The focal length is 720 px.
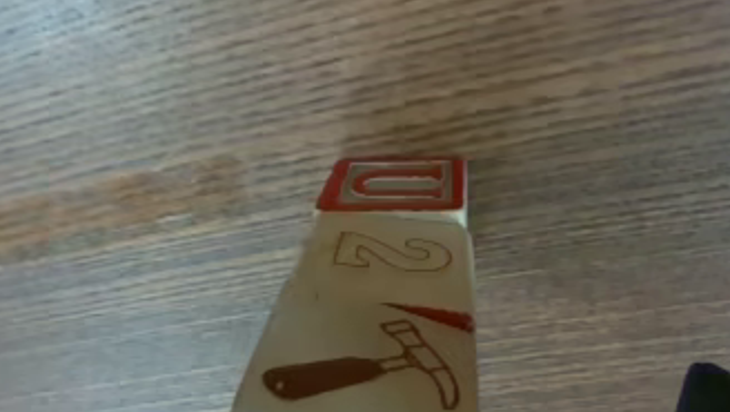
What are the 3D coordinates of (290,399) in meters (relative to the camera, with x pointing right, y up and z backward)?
(-0.009, -0.024, -0.092)

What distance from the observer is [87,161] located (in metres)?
0.18

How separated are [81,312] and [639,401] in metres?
0.15

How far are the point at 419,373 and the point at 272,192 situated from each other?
0.281ft

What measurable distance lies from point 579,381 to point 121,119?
130 mm

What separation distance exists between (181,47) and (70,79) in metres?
0.03

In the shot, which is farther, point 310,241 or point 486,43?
point 486,43

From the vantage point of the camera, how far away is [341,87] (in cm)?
16.3

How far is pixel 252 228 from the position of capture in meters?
0.18

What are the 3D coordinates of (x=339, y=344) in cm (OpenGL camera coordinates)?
(-0.4, -1.9, -10.2)

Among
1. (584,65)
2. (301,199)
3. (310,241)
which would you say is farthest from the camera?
(301,199)

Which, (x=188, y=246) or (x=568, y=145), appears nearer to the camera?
(x=568, y=145)

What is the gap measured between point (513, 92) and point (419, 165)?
2.6 centimetres

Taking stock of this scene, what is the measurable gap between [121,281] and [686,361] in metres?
0.14

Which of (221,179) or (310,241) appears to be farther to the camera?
(221,179)

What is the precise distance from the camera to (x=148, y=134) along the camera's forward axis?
0.567 feet

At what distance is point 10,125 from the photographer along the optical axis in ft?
0.58

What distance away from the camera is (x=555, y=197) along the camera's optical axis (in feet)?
0.55

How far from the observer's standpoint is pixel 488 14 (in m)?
0.15

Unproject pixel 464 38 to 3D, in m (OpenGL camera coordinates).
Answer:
(0.021, 0.036, -0.155)

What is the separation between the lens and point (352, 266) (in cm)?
12.3

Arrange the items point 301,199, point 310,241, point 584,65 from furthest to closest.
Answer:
1. point 301,199
2. point 584,65
3. point 310,241

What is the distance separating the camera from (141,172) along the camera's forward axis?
17.7 centimetres
